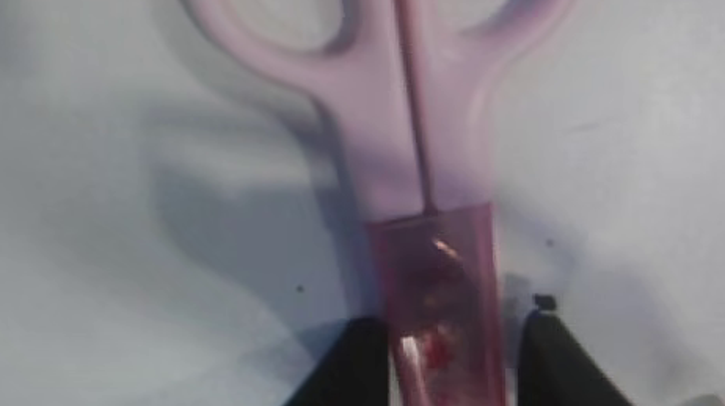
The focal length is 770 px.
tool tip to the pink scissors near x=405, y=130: 1.6 inches.
